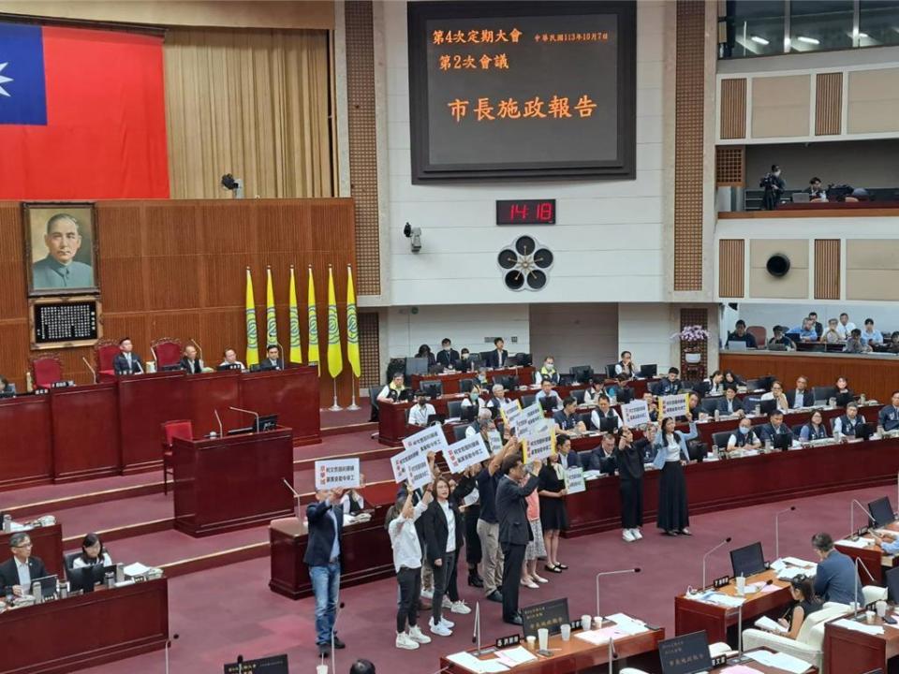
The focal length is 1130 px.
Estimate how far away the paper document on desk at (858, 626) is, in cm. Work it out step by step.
Endpoints: (834, 621), (884, 633)
Physical size ≈ 37.5 cm
Size in the image = sqrt((884 - 834)^2 + (633 - 621)^2) = 51 px
Depth = focal length * physical size / size in the image = 1130 * 37.5 / 51 = 830.9 cm
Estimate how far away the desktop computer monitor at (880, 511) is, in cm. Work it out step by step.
Endpoints: (876, 499), (886, 526)
Physical size ≈ 29.3 cm
Size in the image = sqrt((886 - 876)^2 + (526 - 499)^2) = 29 px
Depth = focal length * physical size / size in the image = 1130 * 29.3 / 29 = 1141.7 cm
